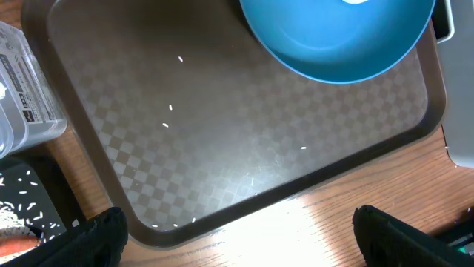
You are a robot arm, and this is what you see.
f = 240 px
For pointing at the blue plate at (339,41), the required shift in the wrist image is up.
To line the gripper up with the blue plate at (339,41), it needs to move 11.6 centimetres to the right.
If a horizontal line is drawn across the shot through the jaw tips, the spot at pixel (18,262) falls below it.
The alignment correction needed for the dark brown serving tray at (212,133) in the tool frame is 2.9 centimetres to the left and 4.7 centimetres down.
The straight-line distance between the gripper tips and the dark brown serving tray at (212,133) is 18.2 centimetres.
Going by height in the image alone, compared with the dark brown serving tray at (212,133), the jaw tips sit lower.
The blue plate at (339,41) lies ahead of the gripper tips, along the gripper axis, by 22.5 centimetres.
